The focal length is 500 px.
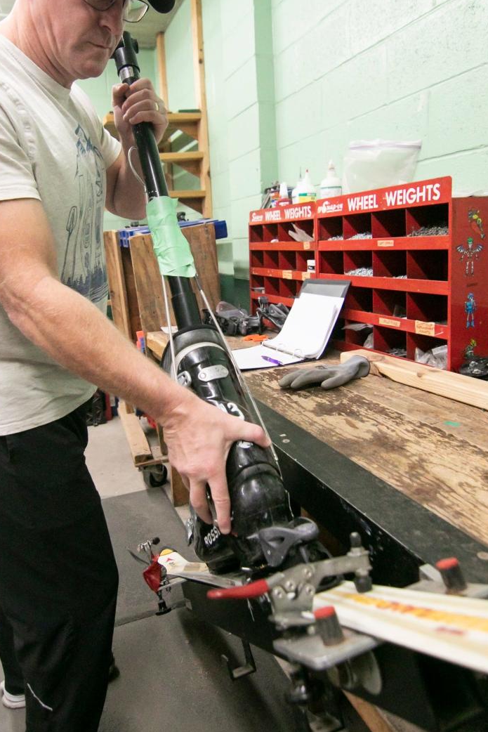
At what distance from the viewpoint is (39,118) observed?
2.47 feet

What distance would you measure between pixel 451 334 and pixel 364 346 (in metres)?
0.33

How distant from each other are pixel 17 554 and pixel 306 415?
2.06 feet

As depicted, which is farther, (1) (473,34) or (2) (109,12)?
(1) (473,34)

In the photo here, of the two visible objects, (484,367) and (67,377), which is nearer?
(67,377)

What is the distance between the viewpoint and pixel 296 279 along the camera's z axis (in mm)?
1939

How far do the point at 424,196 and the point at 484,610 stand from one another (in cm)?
110

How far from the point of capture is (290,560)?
25.7 inches

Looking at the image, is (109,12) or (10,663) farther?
(10,663)

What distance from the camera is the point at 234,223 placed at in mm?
2943

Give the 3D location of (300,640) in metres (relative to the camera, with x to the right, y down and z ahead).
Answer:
(0.05, 0.23, 0.45)

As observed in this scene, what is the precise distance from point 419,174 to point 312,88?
81 centimetres

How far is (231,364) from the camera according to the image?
3.04 feet

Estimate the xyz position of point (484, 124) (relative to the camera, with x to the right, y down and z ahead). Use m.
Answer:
(0.66, -0.67, 1.39)

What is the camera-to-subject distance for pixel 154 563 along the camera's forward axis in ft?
4.48

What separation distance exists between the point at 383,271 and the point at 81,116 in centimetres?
95

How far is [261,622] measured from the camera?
73 cm

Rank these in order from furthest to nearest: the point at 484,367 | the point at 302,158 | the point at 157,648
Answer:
the point at 302,158, the point at 157,648, the point at 484,367

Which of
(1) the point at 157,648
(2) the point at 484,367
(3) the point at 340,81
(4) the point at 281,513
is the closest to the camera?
(4) the point at 281,513

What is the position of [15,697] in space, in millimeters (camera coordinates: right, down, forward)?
(-600, 862, 1351)

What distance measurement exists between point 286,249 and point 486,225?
31.3 inches

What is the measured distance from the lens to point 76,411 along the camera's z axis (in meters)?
0.97

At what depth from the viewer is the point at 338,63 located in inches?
76.0
